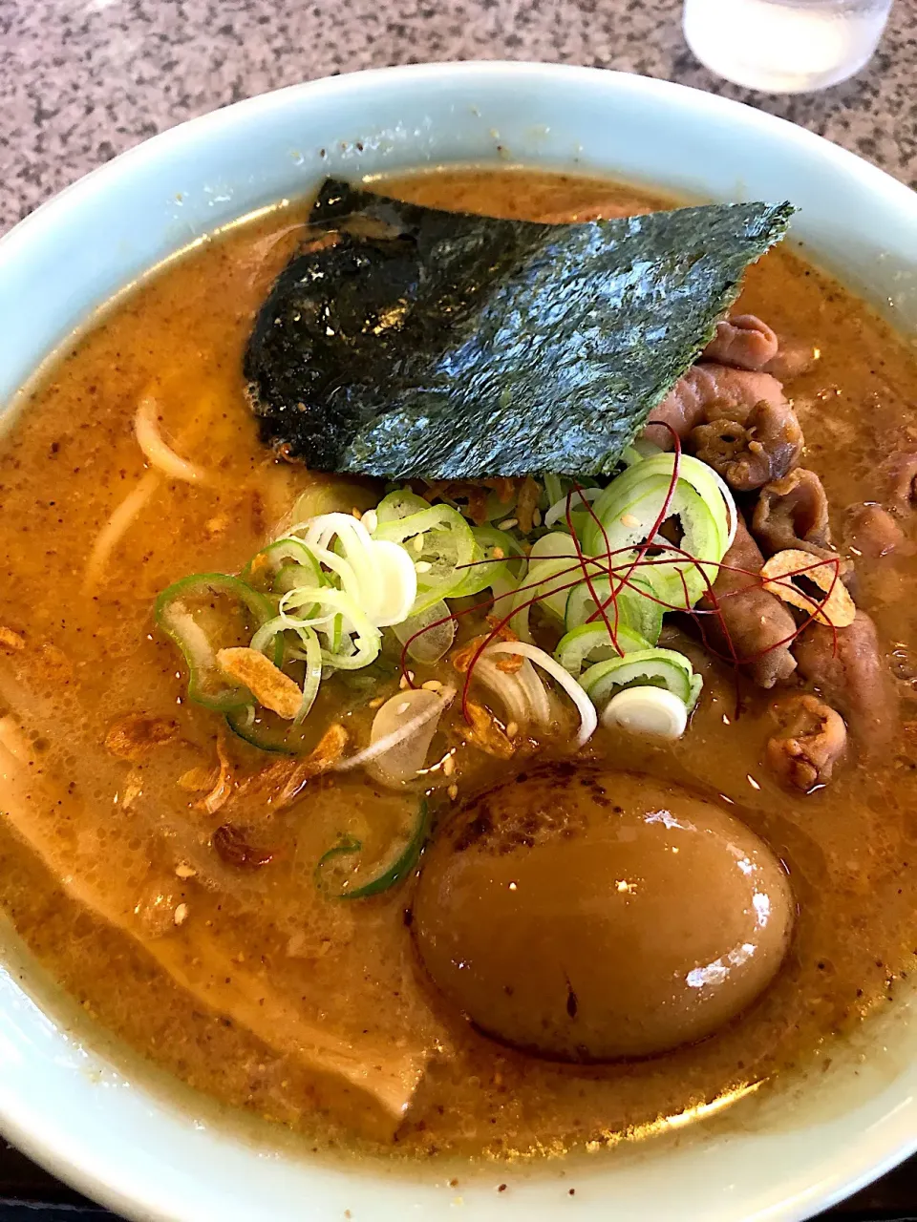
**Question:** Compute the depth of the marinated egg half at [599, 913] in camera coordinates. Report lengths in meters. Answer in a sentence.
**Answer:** The marinated egg half at [599, 913] lies at roughly 0.171 m from the camera.

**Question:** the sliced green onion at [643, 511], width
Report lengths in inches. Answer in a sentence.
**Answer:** From the image, the width of the sliced green onion at [643, 511] is estimated at 0.8 in.

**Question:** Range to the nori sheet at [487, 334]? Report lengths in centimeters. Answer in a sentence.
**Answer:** In camera coordinates, the nori sheet at [487, 334] has a depth of 21.4 cm.

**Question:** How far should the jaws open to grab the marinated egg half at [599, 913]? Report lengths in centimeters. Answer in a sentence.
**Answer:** The estimated width of the marinated egg half at [599, 913] is 3.7 cm.

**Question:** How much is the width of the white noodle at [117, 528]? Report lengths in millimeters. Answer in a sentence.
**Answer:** For the white noodle at [117, 528], the width is 3 mm.

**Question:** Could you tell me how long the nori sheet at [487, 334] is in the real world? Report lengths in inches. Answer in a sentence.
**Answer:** At full length, the nori sheet at [487, 334] measures close to 3.4 in.

